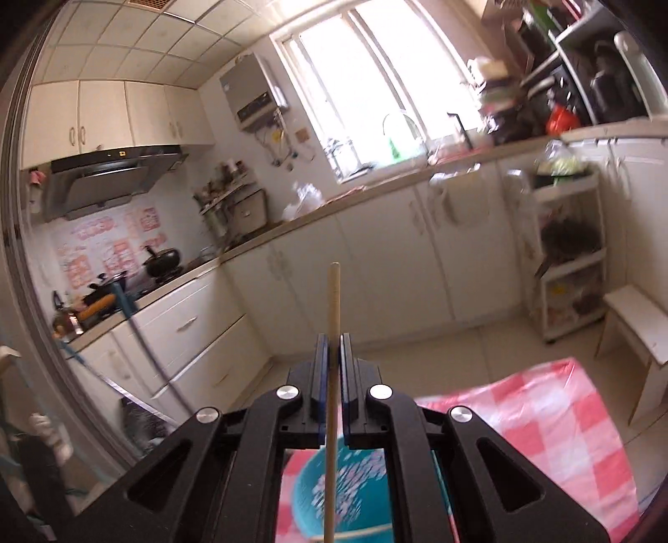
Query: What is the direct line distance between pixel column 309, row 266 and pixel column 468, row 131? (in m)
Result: They're about 1.240 m apart.
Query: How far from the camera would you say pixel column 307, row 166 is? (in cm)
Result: The depth is 159.0 cm.
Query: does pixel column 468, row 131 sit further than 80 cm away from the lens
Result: yes
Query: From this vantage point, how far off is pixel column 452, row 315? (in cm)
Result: 112.5 cm from the camera.
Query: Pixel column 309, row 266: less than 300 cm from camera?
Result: yes
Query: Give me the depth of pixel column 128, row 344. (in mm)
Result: It's 771 mm away.
